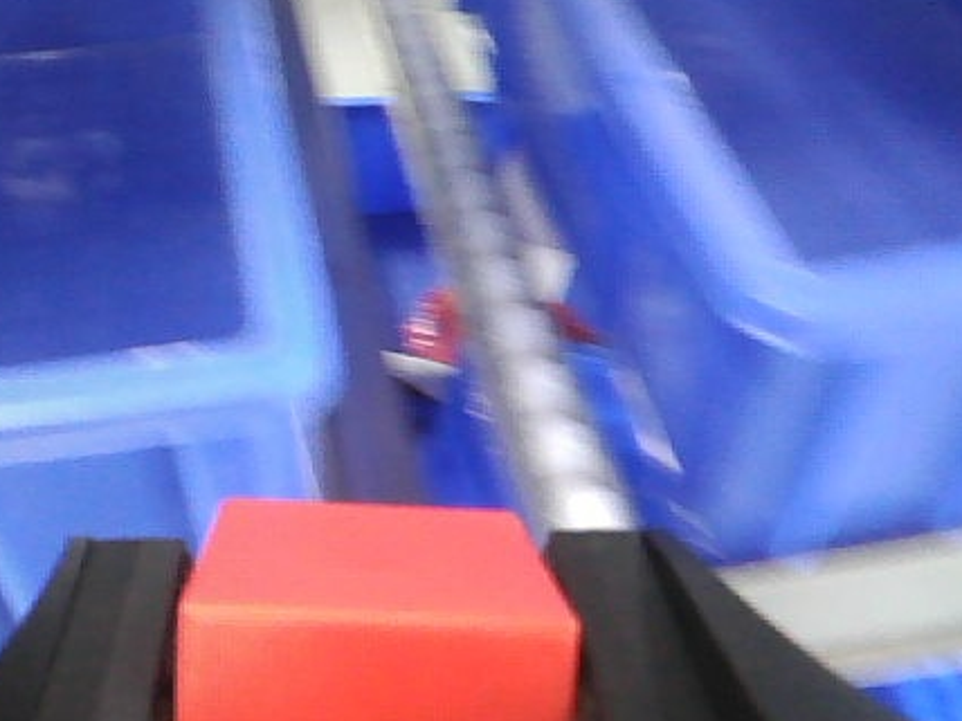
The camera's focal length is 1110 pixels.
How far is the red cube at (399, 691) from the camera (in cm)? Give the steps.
Physical size ≈ 3.3 cm
Edges: (178, 691), (574, 691)
Size in the image = 574 − 178 = 396 px
Depth = focal length × physical size / size in the image = 1110 × 3.3 / 396 = 9.2 cm
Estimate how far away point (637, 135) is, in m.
0.398
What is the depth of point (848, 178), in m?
0.610
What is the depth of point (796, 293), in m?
0.332
